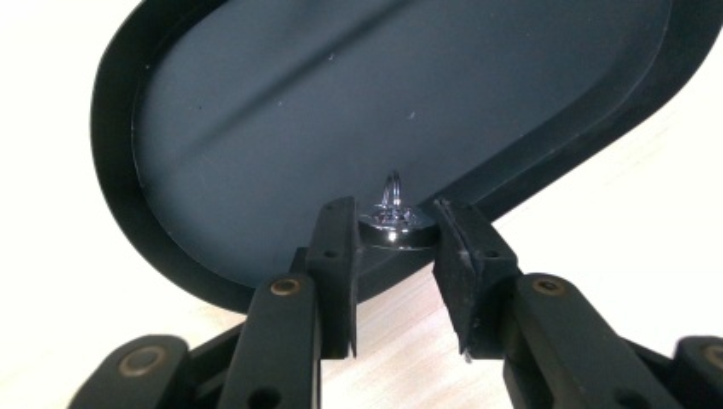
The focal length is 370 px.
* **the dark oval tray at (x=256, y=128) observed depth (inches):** 7.0
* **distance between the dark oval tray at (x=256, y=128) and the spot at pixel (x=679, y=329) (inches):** 10.6
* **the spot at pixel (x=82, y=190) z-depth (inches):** 6.8
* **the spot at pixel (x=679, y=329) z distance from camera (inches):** 8.7
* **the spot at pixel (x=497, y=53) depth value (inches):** 7.3
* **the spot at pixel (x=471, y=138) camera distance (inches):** 7.5
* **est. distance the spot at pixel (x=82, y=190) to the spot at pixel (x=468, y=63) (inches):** 7.7
